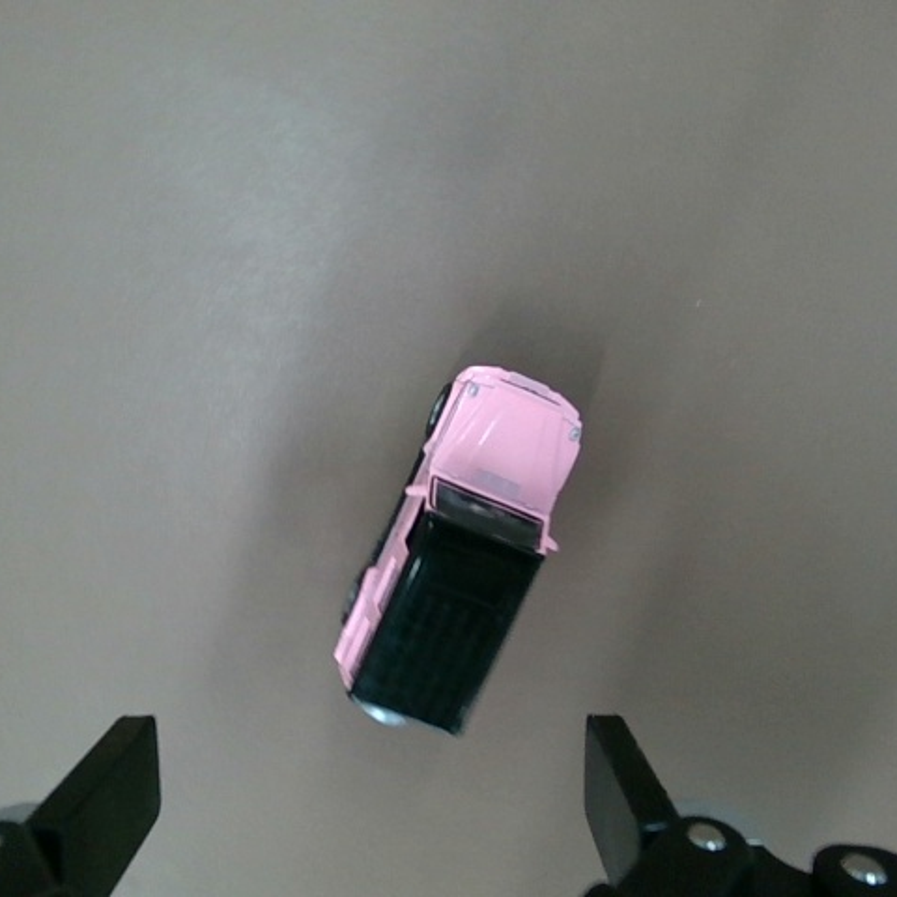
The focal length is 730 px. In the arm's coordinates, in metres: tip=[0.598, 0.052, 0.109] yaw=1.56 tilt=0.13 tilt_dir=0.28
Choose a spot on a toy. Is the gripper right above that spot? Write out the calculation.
Toy: at (436, 598)
Spot straight below the gripper: (378, 606)
Offset right in the picture ~ 0.018 m
Offset up in the picture ~ 0.004 m
Picture right, in the arm's axes = (cos(yaw), sin(yaw)) = (cos(1.56), sin(1.56)) = (0.011, 1.000)
Picture up, in the arm's axes = (-sin(yaw), cos(yaw)) = (-1.000, 0.011)
Move = offset right * picture right + offset up * picture up = 0.018 * (0.011, 1.000) + 0.004 * (-1.000, 0.011) = (-0.004, 0.018) m
Target = tip + move = (0.598, 0.052) + (-0.004, 0.018) = (0.594, 0.070) m
Length of the move = sqrt((-0.004)**2 + 0.018**2) = 0.018 m
Lined up (within 0.02 m)? 0.018 < 0.02, so yes
